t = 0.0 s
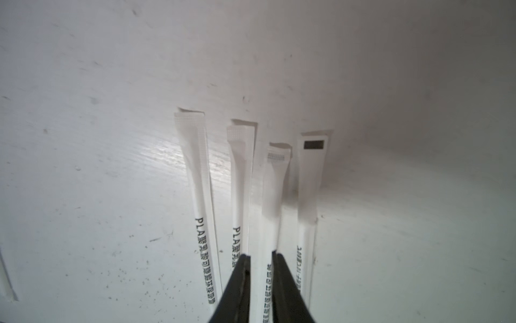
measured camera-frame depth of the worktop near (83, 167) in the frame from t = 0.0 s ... 4.5 inches
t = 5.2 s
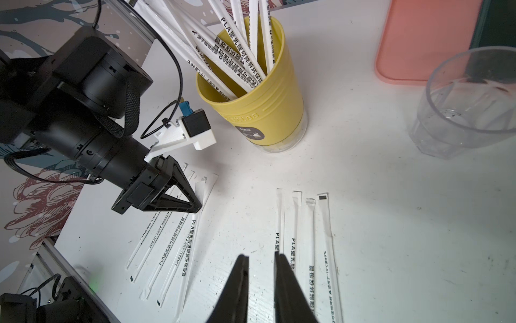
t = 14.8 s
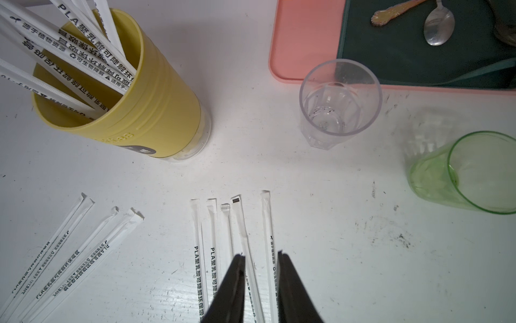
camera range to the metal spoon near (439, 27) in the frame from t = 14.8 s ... 10.7 inches
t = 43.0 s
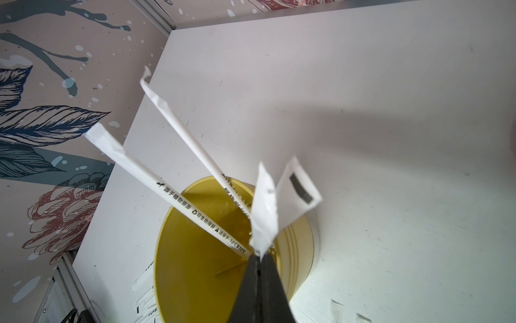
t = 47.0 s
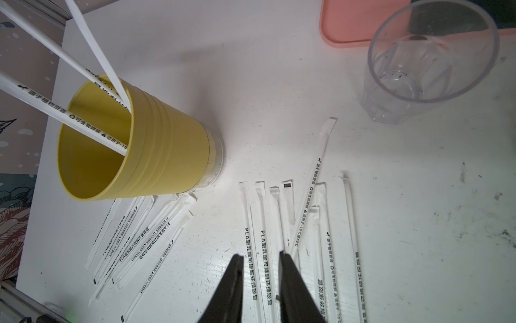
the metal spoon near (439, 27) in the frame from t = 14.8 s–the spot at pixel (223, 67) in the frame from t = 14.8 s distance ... 13.4 inches
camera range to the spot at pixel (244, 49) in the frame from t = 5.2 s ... 9.0 inches
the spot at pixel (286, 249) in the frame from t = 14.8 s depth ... 10.0 inches
